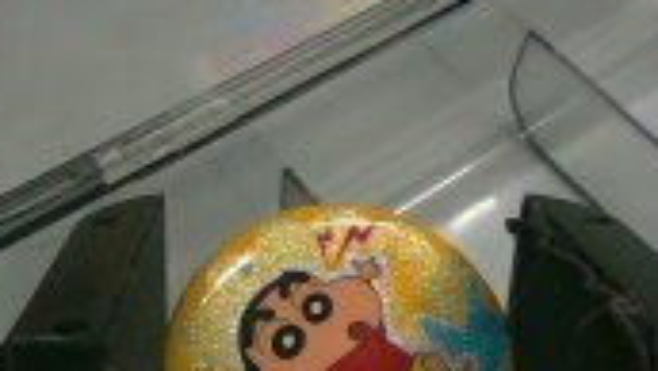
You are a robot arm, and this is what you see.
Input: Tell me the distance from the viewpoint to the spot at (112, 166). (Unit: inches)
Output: 5 inches, roughly.
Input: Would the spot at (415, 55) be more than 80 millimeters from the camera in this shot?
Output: Yes
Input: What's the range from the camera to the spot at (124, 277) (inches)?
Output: Depth: 3 inches.
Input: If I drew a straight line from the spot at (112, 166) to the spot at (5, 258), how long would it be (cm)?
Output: Looks like 2 centimeters.
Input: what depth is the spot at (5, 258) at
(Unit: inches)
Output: I'd say 4 inches.
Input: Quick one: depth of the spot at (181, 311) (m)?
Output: I'd estimate 0.09 meters.
